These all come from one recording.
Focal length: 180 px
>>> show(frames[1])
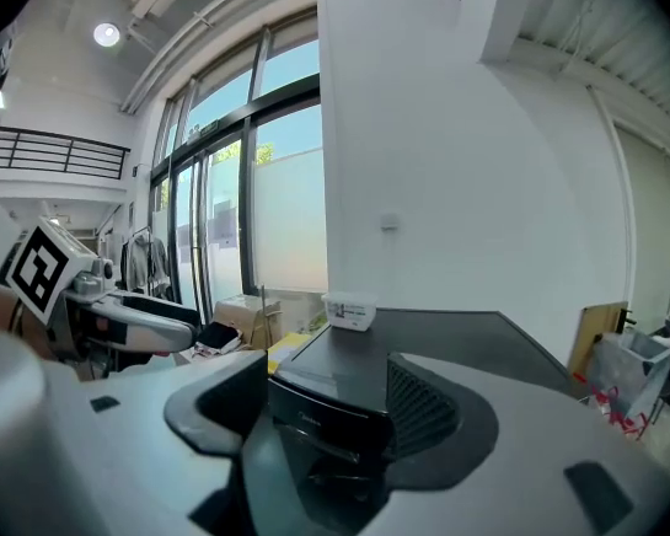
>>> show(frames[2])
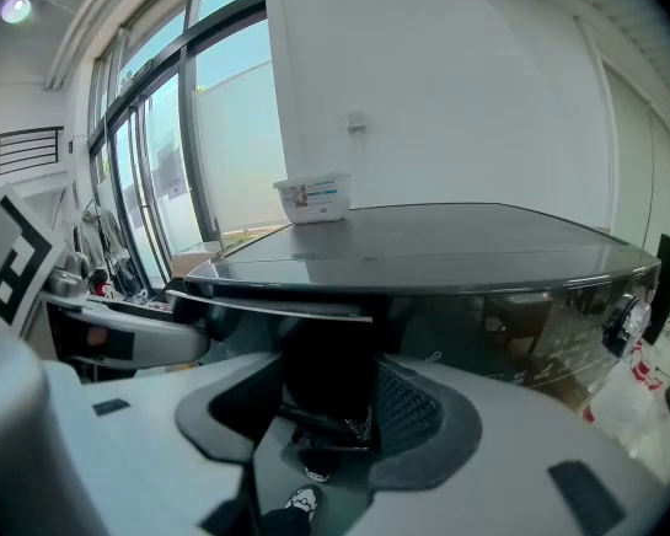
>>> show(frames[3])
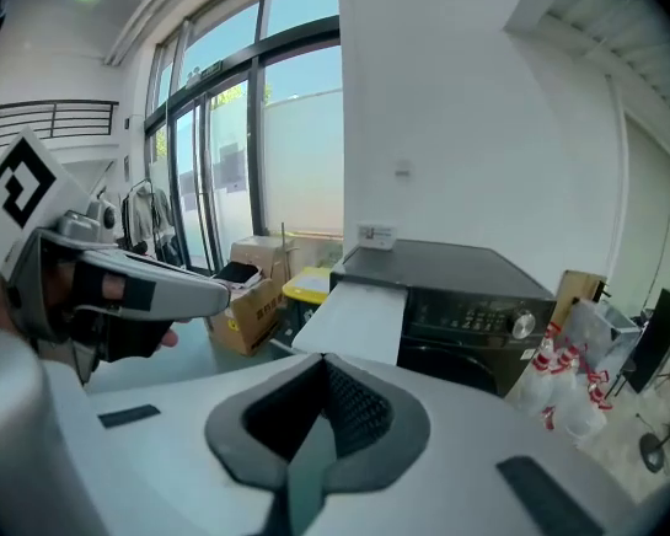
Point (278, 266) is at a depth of 1.34 meters.
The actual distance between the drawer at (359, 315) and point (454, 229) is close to 1.02 meters.
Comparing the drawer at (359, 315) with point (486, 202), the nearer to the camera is the drawer at (359, 315).
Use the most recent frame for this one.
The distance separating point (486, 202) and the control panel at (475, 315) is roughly 0.97 meters.
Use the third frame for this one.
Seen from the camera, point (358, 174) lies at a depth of 1.09 meters.
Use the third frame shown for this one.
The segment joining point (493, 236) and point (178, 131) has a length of 3.68 meters.
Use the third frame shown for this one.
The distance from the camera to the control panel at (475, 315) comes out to 0.36 meters.
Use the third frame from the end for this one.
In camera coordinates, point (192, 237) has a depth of 1.96 meters.
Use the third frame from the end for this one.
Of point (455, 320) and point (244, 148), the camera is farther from point (244, 148).
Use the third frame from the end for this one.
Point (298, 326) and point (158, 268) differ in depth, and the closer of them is point (298, 326).
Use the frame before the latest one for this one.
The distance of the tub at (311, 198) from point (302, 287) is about 0.28 meters.
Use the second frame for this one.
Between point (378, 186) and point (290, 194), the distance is 0.60 meters.
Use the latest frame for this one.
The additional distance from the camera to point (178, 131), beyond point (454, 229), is 0.67 meters.
